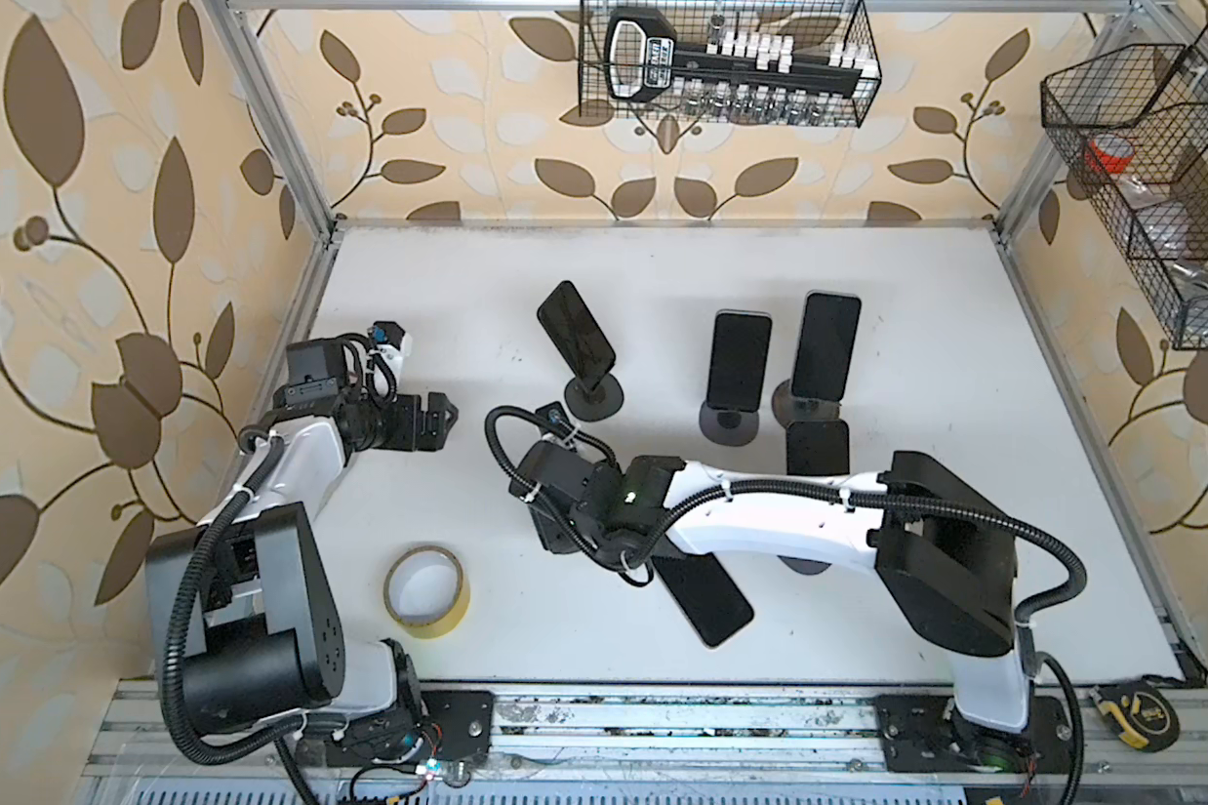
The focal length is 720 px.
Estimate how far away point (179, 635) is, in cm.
39.4
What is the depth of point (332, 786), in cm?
72.4
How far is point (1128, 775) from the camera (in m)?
0.739
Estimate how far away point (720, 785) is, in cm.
72.8
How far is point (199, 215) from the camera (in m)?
0.928
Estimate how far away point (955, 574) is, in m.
0.477
